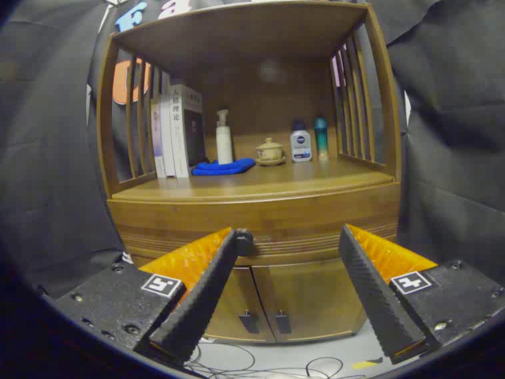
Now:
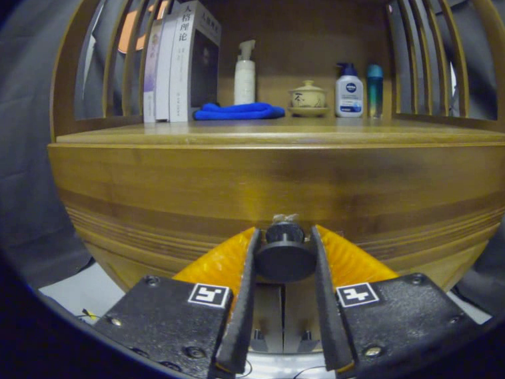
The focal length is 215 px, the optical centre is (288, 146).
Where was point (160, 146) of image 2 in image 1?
[187, 203]
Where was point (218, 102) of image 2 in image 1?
[207, 158]
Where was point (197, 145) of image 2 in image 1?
[208, 202]
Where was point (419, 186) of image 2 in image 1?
[305, 216]
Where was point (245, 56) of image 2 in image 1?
[222, 122]
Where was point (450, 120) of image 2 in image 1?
[364, 163]
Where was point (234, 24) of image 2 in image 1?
[211, 91]
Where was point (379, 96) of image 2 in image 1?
[325, 141]
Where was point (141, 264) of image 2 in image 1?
hidden
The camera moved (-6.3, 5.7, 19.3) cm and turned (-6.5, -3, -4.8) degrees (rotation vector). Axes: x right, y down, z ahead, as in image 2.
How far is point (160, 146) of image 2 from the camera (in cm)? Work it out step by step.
Match in image 1: (187, 203)
Lens distortion: too large to triangulate
Estimated depth ≈ 13.1 cm
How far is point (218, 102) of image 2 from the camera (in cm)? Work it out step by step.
Match in image 1: (207, 158)
Lens distortion: too large to triangulate
Estimated depth ≈ 47.1 cm
